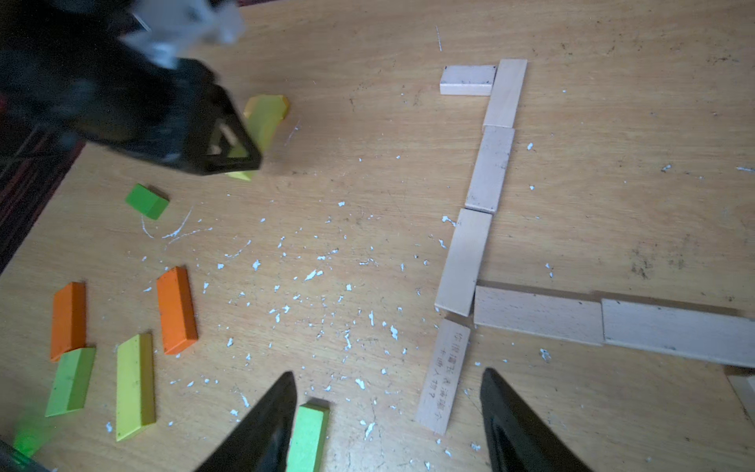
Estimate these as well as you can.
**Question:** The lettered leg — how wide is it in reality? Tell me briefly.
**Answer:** Maybe 24 millimeters.

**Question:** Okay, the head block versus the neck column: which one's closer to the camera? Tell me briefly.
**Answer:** Pretty sure it's the neck column.

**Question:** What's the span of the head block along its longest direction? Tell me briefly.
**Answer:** Looks like 59 millimeters.

